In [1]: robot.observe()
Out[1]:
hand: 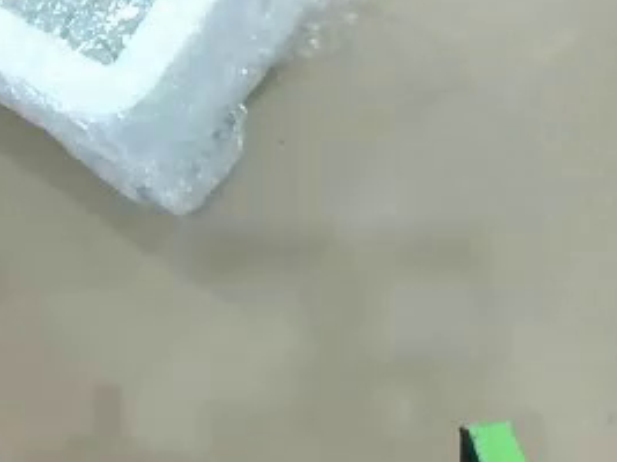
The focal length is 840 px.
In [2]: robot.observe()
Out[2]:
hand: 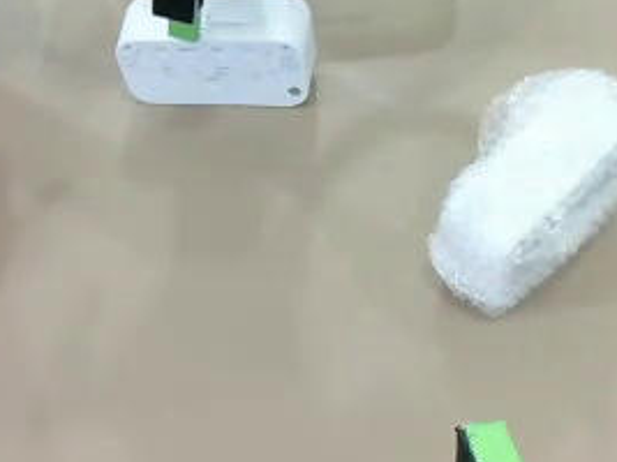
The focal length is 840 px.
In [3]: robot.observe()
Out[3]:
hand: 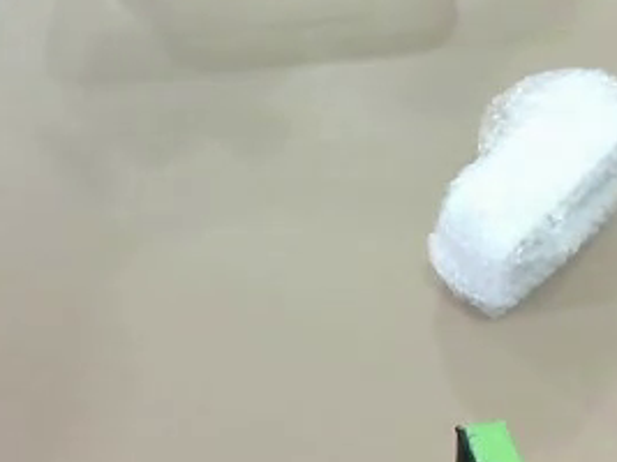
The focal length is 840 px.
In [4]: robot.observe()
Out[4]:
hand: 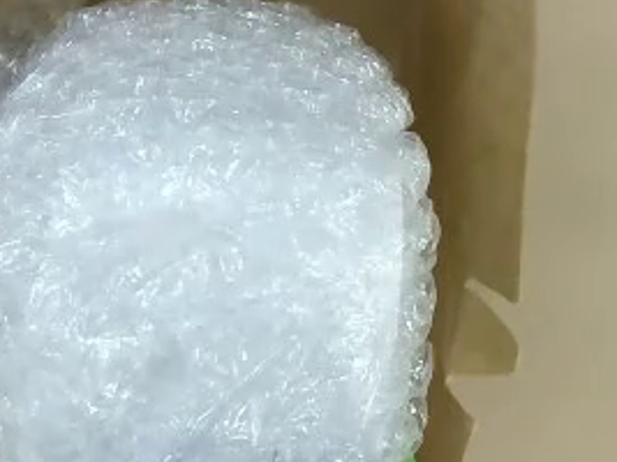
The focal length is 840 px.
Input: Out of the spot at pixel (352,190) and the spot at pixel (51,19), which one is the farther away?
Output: spot at pixel (51,19)
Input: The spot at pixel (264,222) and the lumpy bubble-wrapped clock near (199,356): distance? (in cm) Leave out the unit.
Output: 2.0
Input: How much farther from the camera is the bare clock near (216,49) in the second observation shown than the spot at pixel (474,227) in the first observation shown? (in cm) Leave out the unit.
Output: 31.4
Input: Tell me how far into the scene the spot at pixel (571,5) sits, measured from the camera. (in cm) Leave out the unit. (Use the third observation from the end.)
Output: 65.3
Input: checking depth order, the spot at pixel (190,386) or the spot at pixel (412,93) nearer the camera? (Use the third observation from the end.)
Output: spot at pixel (190,386)
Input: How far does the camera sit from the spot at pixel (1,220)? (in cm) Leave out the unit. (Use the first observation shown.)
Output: 25.6
